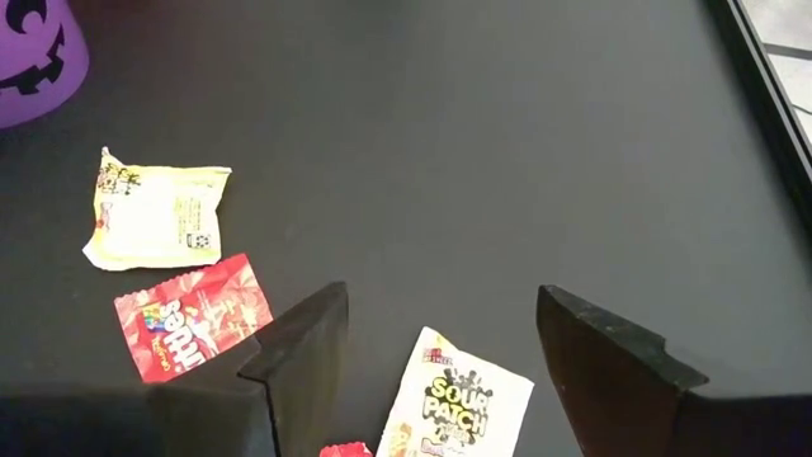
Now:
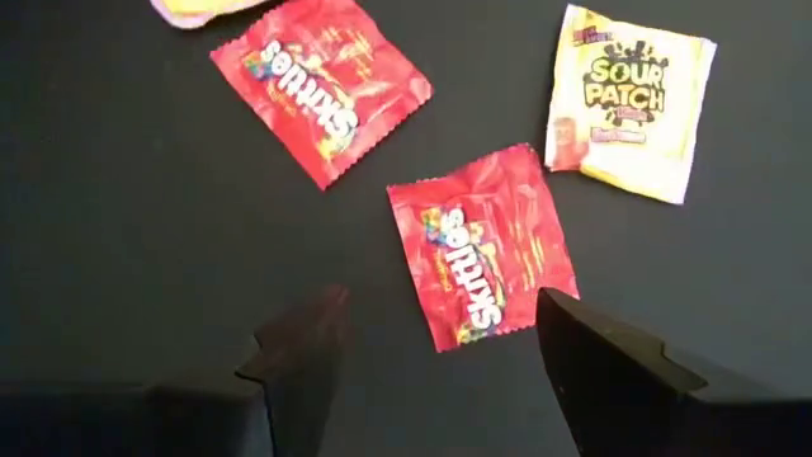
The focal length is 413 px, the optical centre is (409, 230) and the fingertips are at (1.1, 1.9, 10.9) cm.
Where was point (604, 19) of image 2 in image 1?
[450, 346]
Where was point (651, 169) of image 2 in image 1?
out of view
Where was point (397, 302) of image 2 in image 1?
out of view
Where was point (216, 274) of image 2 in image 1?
out of view
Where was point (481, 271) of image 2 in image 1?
out of view
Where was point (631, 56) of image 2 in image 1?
[463, 382]
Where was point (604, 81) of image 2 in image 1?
[441, 398]
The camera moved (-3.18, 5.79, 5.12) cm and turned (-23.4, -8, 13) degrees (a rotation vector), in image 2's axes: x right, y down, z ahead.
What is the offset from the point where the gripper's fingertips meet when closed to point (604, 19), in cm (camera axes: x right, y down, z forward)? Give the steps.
In image 1: (450, 346)
Lens distortion: small
Corrected for the turn = (450, 346) rotated by (23.4, 8, -13) degrees = (514, 157)
Disparity in y = 157 - 19 = 138 px
Pixels from centre = 157 - 230 = -73 px
Depth = (focal length * move down - pixels from centre * move ahead) / disparity = (413 * 5.79 - (-73) * 5.12) / 138 = (2391.27 - (-373.76)) / 138 = 2765.03 / 138 = 20.0 cm
Right of the camera = (x - centre x) * depth / focal length = (604 - 409) * 20.0 / 413 = 9.4 cm
Down from the camera = (y - centre y) * depth / focal length = (19 - 230) * 20.0 / 413 = -10.2 cm
From the fingertips = (right, down, depth) - fingertips = (9.4, -10.2, 20.0) - (1.1, 1.9, 10.9) = (8.3, -12.1, 9.1) cm
Between the fingers? no
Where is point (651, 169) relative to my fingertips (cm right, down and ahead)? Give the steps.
In image 1: out of view, so can't triangulate
Depth: about 19.5 cm
Right of the camera = (x - centre x) * depth / focal length = (651 - 409) * 19.5 / 413 = 11.4 cm
Down from the camera = (y - centre y) * depth / focal length = (169 - 230) * 19.5 / 413 = -2.9 cm
From the fingertips = (right, down, depth) - fingertips = (11.4, -2.9, 19.5) - (1.1, 1.9, 10.9) = (10.3, -4.8, 8.6) cm
Between the fingers? no
